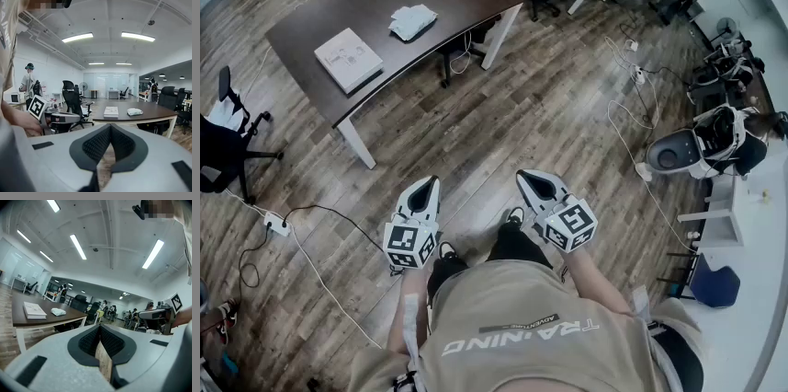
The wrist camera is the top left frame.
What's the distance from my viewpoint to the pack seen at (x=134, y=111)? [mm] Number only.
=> 702
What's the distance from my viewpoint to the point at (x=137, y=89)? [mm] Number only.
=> 5075
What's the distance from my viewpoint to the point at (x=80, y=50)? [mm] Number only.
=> 4227
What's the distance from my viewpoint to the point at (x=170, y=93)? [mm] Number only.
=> 657
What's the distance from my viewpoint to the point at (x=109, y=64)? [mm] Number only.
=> 5499
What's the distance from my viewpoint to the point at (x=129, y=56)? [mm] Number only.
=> 4109
